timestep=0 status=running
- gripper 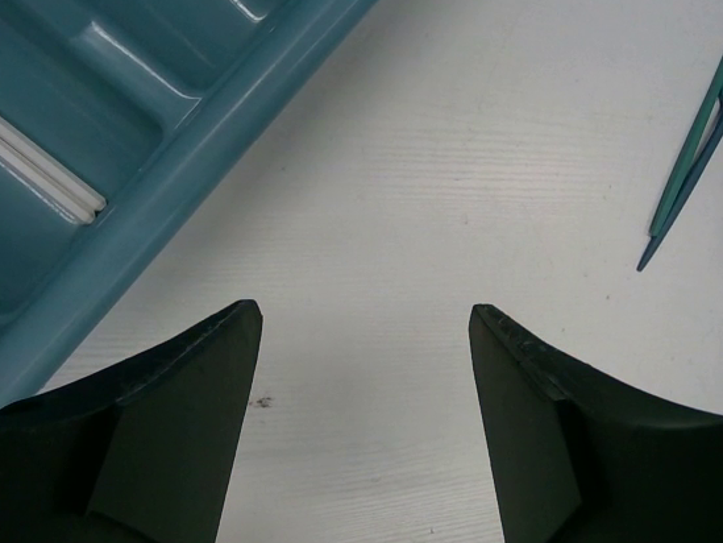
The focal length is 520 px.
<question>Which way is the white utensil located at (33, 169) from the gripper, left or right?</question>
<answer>left</answer>
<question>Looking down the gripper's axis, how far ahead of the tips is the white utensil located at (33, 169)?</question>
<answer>9.4 cm</answer>
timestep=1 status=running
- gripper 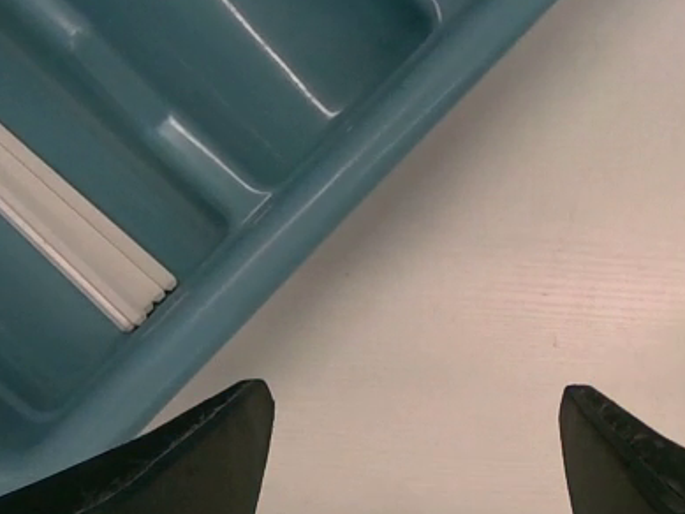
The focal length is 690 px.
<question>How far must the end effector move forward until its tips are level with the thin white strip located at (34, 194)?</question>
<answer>13.8 cm</answer>
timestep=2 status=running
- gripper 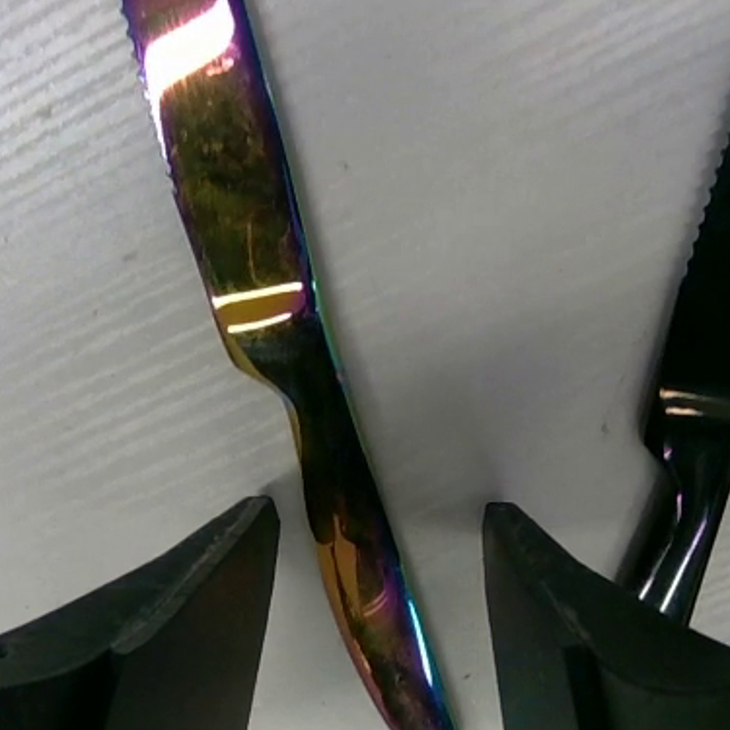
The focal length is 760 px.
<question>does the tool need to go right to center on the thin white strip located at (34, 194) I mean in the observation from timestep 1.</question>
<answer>nope</answer>
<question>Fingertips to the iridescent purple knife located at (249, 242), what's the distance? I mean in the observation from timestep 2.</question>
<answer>5.7 cm</answer>
